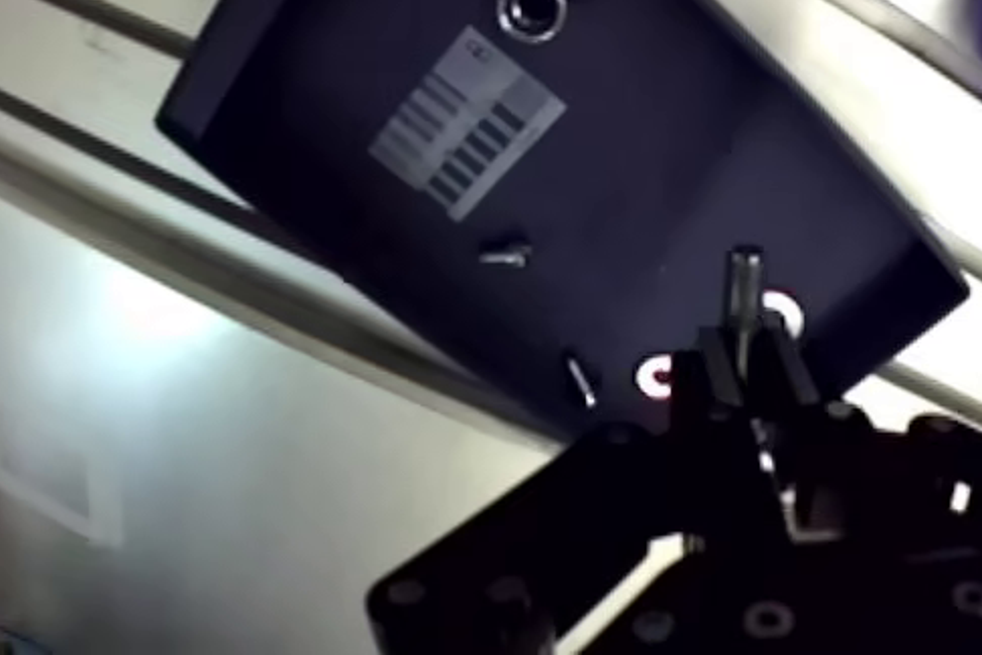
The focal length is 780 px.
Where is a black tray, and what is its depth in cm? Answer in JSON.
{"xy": [663, 138], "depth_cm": 21.6}
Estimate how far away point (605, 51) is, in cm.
20.3
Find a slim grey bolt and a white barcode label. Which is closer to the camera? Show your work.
Slim grey bolt: at (744, 286), depth ~ 17.0 cm
White barcode label: at (465, 124), depth ~ 21.5 cm
Compare the depths: 17.0 < 21.5
Closer: slim grey bolt
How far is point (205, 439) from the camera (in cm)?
28.2
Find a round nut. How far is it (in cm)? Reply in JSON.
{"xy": [538, 5], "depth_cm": 19.1}
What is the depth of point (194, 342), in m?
0.255
